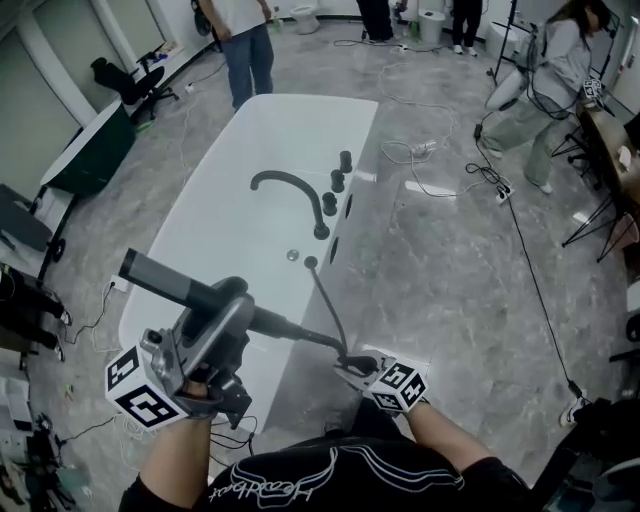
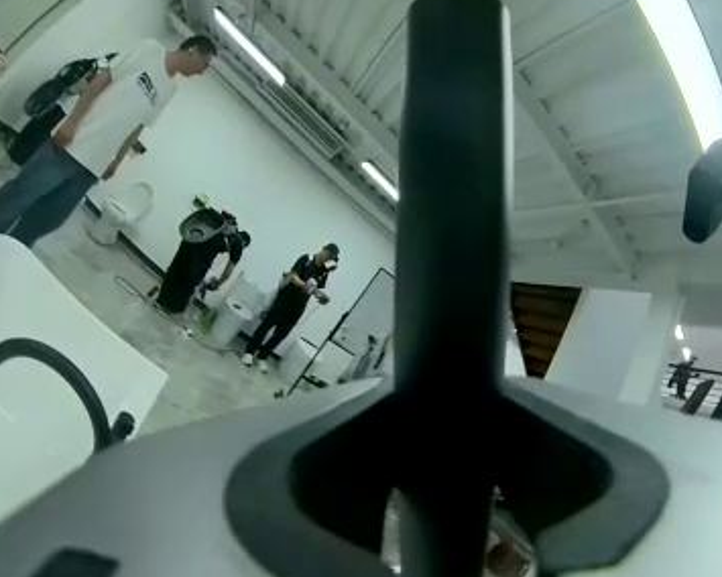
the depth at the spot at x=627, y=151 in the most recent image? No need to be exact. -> about 1.4 m
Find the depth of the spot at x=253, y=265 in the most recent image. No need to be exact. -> about 4.3 m
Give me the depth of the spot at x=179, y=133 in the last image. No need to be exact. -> about 3.8 m
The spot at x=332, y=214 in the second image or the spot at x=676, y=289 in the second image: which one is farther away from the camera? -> the spot at x=332, y=214 in the second image
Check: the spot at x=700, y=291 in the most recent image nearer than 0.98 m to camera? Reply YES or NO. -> NO
